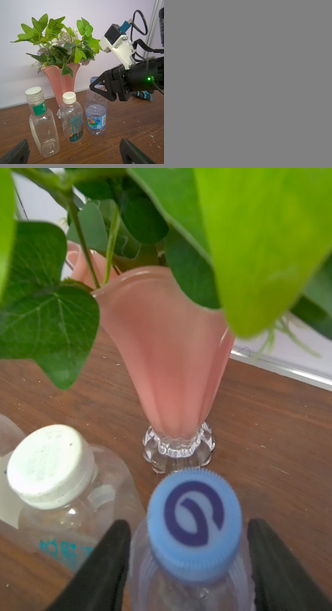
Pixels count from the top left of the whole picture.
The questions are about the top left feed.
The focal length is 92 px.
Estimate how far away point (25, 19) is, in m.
0.441
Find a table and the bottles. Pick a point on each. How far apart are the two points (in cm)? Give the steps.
Table: pixel (140, 134), depth ≈ 32.9 cm
Bottles: pixel (45, 127), depth ≈ 24.2 cm
Offset across the image ≈ 32.0 cm
Depth offset = 32.9 - 24.2 = 8.7 cm
Straight-line distance = √(offset across the image² + depth offset²) = √(32.0² + 8.7²) = 33.2 cm
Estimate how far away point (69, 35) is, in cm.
26.7
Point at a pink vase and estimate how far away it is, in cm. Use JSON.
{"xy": [62, 82], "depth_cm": 33.8}
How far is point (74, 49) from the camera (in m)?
0.273
